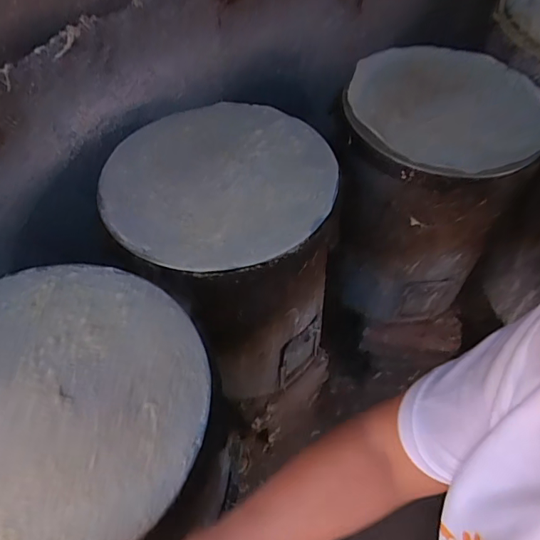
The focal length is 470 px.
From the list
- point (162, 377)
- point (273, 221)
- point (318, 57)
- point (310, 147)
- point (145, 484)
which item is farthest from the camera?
point (318, 57)

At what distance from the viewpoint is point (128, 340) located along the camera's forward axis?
1.861ft

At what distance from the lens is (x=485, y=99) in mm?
885

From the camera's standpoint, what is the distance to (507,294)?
115.7cm

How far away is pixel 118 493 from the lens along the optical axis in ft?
1.526

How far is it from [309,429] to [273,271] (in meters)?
0.802

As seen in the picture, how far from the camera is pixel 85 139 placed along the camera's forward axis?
0.883 meters

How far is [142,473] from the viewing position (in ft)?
1.564

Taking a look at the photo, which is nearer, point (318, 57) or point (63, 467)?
point (63, 467)

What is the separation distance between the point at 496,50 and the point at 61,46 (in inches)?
37.45

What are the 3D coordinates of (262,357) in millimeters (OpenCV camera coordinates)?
(-14, 170, 912)

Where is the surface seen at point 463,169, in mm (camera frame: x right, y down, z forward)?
(322, -166, 780)

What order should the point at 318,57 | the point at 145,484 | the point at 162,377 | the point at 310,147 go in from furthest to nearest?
the point at 318,57
the point at 310,147
the point at 162,377
the point at 145,484

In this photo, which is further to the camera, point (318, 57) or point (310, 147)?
point (318, 57)

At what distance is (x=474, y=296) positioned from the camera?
156.9 cm

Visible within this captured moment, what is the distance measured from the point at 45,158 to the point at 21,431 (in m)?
0.514

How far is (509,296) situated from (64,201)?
1.029 metres

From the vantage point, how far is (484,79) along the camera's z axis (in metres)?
0.948

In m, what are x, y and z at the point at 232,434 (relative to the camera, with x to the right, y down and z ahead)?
(-0.081, 0.358, 1.013)

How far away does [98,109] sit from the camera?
898 mm

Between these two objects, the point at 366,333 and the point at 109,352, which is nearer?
the point at 109,352

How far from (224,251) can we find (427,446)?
40.7cm

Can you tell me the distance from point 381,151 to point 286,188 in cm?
19.5
